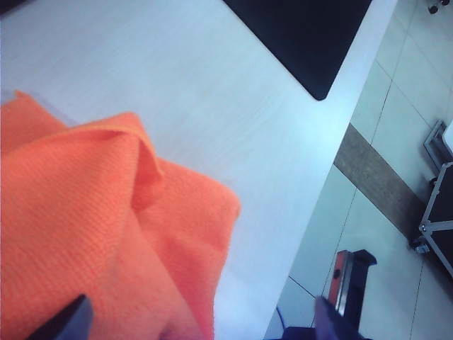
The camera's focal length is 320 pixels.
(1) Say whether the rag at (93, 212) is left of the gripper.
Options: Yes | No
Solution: Yes
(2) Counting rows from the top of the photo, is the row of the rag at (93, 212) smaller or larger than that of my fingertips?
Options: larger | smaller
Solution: smaller
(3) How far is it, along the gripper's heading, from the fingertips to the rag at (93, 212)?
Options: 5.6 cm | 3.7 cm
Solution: 3.7 cm
